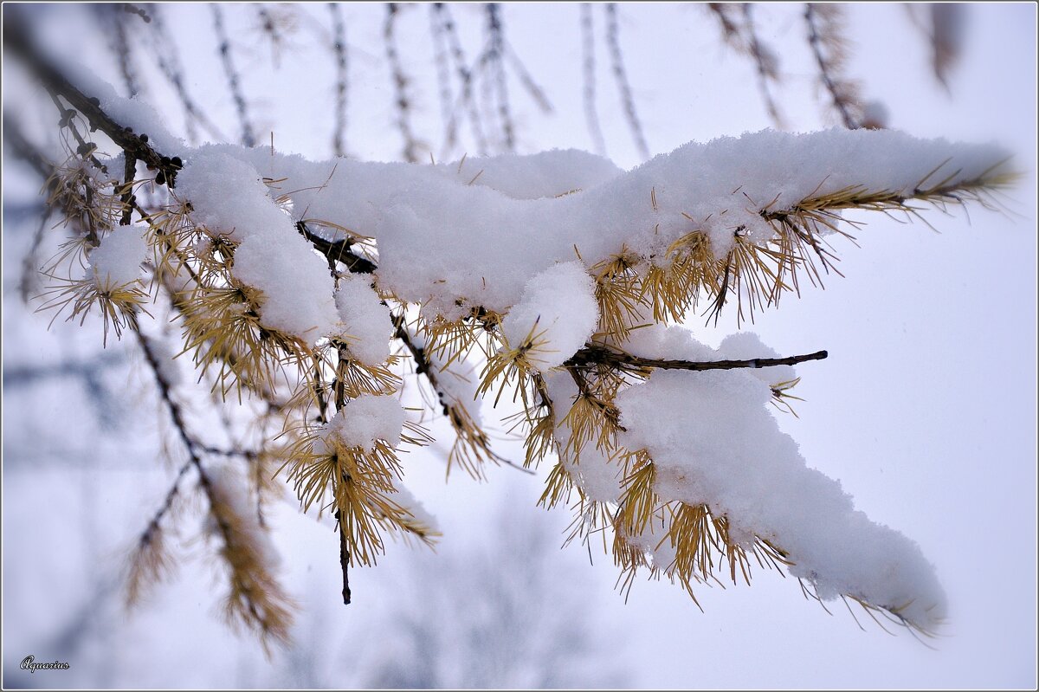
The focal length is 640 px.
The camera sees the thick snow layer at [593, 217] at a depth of 250mm.
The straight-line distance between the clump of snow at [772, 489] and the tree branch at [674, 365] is 55mm.
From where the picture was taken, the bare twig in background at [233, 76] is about 526mm away.
